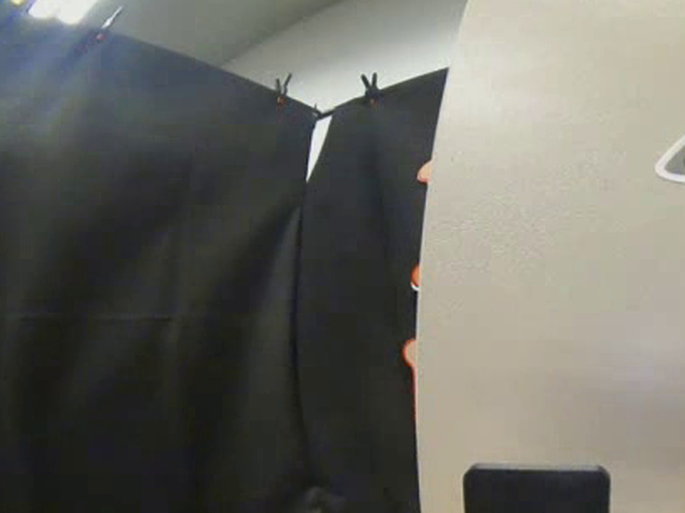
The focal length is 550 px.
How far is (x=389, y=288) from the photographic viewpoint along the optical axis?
1.210 m

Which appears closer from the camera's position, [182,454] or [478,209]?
[478,209]

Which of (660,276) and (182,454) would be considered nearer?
(660,276)

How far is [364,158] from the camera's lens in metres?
1.410

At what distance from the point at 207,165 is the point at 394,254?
0.500 metres

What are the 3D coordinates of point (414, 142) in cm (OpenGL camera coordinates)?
(14.8, 30.9, -131.2)

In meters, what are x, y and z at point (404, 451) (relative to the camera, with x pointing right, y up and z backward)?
(0.112, -0.449, -1.067)

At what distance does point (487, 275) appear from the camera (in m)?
0.146

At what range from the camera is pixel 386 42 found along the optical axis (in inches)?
63.73

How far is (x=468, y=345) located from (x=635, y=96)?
0.314 ft

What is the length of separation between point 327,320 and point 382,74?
800 millimetres

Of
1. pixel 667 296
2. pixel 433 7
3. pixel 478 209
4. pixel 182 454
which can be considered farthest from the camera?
pixel 433 7

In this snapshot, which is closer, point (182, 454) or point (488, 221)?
point (488, 221)

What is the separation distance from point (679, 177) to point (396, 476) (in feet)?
3.549

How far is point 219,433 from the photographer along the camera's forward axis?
43.11 inches

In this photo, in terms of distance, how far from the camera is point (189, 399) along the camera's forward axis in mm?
1067

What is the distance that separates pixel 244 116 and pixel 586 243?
1.267 meters

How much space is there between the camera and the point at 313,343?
1.305m

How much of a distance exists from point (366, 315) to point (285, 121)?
606mm

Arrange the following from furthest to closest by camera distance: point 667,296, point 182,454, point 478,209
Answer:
point 182,454, point 478,209, point 667,296

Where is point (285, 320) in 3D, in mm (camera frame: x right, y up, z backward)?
(-138, -162, -1328)

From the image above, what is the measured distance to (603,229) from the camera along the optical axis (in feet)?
0.438

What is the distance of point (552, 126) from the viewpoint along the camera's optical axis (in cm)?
15.2
